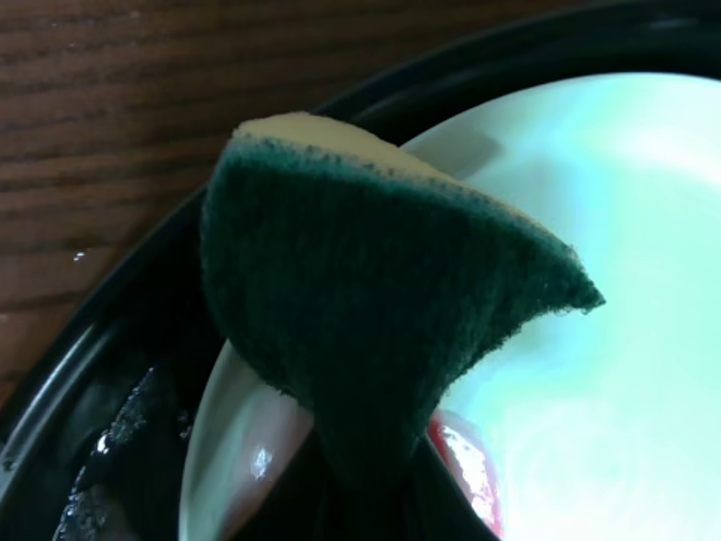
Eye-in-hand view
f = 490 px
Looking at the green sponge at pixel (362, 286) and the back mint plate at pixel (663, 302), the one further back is the back mint plate.
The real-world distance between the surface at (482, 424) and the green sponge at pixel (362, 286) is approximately 6.6 cm.
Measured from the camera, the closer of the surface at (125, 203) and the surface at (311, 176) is the surface at (311, 176).
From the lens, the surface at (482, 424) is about 11.7 cm away.
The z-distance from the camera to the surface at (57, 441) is 10.1 cm.
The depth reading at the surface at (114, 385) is 10.4 cm.
